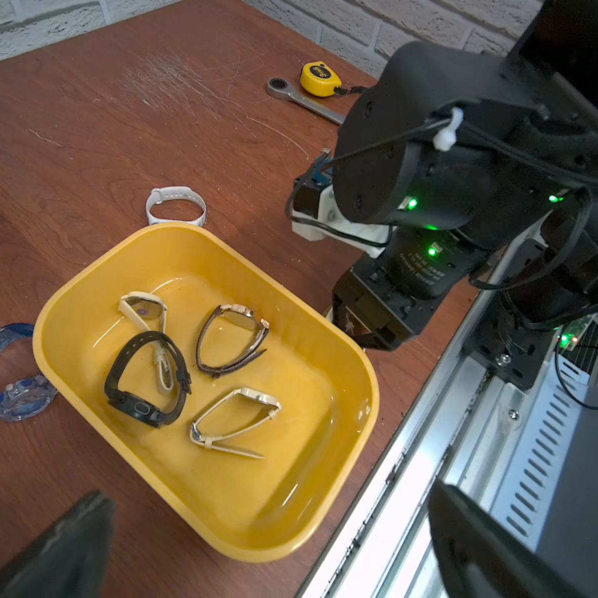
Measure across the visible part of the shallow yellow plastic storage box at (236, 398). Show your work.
Real size: about 24.0 cm
Endpoints: (97, 259), (335, 497)
Apparent size = sqrt((335 - 97)^2 + (497 - 259)^2) = 337 px
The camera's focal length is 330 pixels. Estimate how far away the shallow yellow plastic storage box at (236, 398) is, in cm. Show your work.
Depth = focal length * real size / apparent size = 330 * 24.0 / 337 = 23.5 cm
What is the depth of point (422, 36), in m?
0.547
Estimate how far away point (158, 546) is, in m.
0.242
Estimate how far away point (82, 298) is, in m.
0.267
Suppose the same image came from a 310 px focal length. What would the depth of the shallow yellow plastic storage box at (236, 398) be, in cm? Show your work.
Depth = focal length * real size / apparent size = 310 * 24.0 / 337 = 22.1 cm
